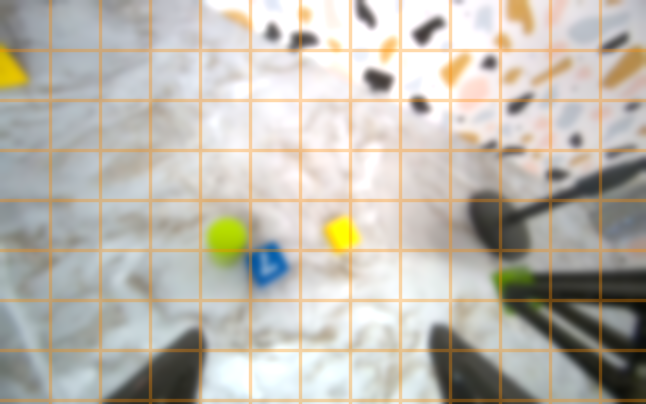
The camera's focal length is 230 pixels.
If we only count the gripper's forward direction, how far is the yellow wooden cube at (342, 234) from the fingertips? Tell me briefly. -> 5.9 in ahead.
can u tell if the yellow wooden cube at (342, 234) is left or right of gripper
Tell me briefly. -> Looks like right.
